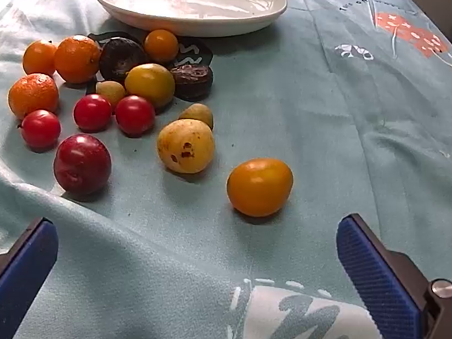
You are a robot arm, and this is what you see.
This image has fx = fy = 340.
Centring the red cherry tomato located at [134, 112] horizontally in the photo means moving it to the right.
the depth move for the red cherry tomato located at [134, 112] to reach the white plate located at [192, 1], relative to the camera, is farther
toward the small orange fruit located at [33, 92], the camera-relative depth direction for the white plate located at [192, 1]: closer
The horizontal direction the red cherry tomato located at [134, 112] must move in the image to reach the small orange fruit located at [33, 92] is left.
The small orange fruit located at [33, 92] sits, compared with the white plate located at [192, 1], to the left in the photo.
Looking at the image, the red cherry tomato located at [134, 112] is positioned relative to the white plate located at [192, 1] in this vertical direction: down.
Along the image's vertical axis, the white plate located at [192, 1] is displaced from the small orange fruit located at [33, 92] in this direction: up.
